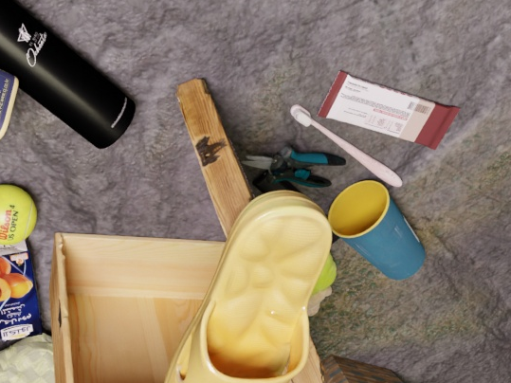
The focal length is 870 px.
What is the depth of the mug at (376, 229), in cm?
103.7
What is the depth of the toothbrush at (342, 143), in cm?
98.5
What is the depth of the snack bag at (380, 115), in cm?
96.4
